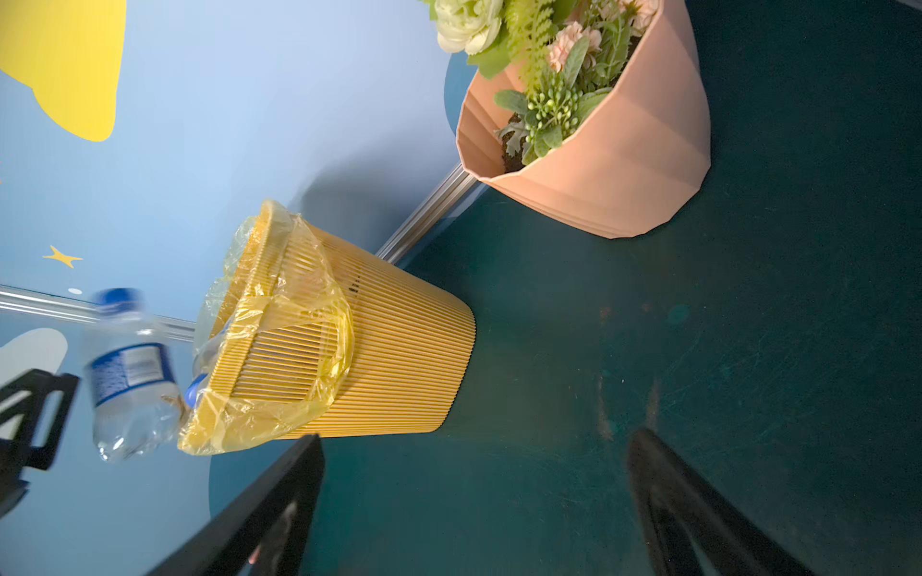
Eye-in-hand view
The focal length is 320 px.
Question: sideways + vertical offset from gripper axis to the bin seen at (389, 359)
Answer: 3.4 inches left, 7.4 inches down

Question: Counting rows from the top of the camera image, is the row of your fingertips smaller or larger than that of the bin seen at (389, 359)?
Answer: larger

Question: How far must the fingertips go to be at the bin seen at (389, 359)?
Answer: 12.5 inches

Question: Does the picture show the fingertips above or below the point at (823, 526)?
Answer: above

